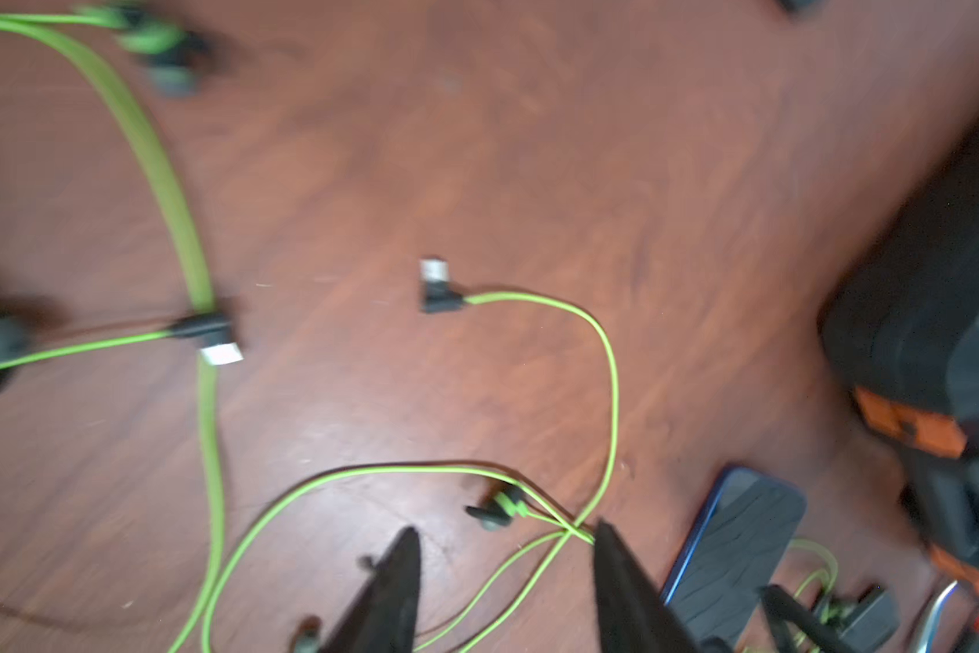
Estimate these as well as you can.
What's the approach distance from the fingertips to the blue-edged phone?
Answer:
119 mm
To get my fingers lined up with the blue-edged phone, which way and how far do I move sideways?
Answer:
Right 166 mm
